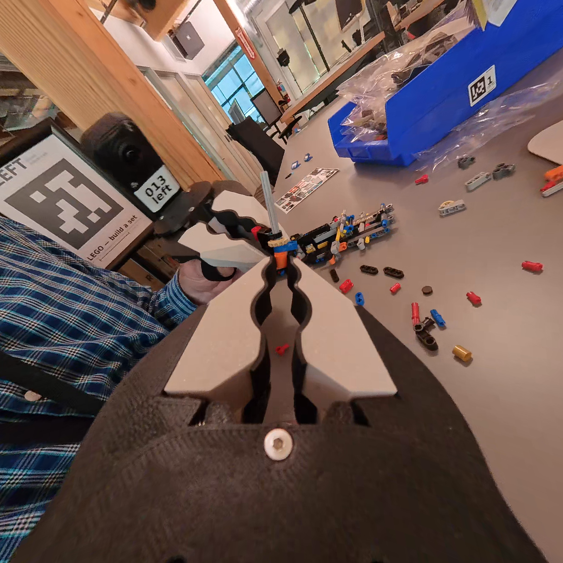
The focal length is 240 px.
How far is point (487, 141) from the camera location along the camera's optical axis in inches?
11.19

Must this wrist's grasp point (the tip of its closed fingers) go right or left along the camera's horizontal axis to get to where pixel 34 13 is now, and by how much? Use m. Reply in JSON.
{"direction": "left", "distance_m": 0.526}

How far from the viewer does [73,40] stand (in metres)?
0.527

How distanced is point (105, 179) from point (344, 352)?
0.761 metres

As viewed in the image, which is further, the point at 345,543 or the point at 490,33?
the point at 490,33

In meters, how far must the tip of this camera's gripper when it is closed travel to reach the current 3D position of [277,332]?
0.163

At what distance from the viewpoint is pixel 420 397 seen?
62 millimetres

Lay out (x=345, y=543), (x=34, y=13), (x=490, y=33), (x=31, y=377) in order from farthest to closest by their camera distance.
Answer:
(x=34, y=13)
(x=490, y=33)
(x=31, y=377)
(x=345, y=543)

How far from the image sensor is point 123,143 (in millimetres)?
188

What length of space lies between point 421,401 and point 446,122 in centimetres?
44.7

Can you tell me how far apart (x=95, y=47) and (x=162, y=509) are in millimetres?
892

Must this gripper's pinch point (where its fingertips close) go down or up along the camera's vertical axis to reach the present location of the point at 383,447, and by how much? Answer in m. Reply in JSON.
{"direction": "down", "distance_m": 0.049}

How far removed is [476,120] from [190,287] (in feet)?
1.425

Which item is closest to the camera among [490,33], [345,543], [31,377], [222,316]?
[345,543]

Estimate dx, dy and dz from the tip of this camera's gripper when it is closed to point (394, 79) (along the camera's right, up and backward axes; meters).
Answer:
(0.162, 0.278, -0.189)

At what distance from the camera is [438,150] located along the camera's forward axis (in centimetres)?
33.9

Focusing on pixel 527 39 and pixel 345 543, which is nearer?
pixel 345 543

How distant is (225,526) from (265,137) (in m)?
1.548

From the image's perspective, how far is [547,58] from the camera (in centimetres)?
34.0

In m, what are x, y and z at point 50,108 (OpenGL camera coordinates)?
(-2.925, 2.193, -2.992)

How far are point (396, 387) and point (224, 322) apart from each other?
5.8 cm

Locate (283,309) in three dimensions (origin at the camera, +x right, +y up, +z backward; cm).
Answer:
(0.3, -3.8, -31.9)

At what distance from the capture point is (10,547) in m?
0.136

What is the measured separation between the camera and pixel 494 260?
0.629 ft

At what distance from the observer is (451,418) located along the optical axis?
58 millimetres

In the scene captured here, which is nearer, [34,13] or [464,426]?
[464,426]

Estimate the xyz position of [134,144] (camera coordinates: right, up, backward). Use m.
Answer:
(-0.121, 0.112, -0.194)
